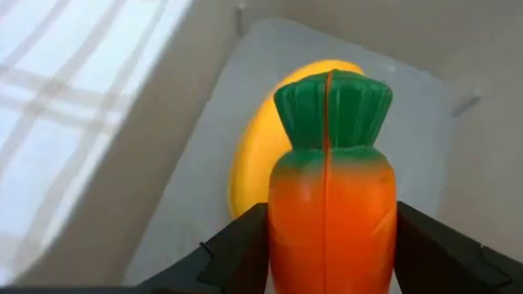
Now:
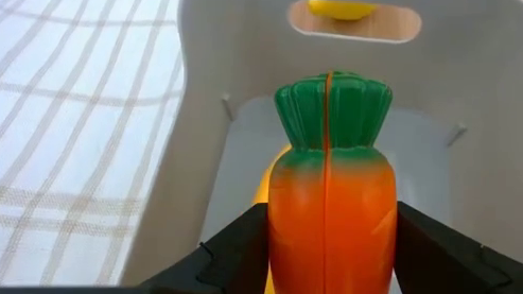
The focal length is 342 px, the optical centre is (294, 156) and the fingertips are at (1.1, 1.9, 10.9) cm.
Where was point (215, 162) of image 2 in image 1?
[213, 79]
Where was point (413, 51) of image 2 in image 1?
[451, 1]
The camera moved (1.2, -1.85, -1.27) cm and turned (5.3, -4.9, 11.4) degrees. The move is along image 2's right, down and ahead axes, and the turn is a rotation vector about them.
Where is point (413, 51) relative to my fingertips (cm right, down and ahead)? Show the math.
In image 1: (451, 1)
Lens distortion: small
Without the rotation = (451, 1) rotated by (-5.3, 4.9, -11.4) degrees = (449, 2)
Disparity in y = 2 - 51 = -49 px
Pixels from centre = 2 - 156 = -154 px
Depth = (focal length · move down - pixels from centre · move ahead) / disparity = (342 · (-1.85) - (-154) · (-1.27)) / (-49) = (-632.7 - 195.58) / (-49) = -828.28 / (-49) = 16.9 cm
Right of the camera = (x - centre x) · depth / focal length = (413 - 294) · 16.9 / 342 = 5.9 cm
Down from the camera = (y - centre y) · depth / focal length = (51 - 156) · 16.9 / 342 = -5.2 cm
Offset = (right, down, depth) - fingertips = (5.9, -5.2, 16.9) - (1.1, 1.9, 10.9) = (4.8, -7.1, 6.0) cm
If I closed now, would that point be between the fingertips? no
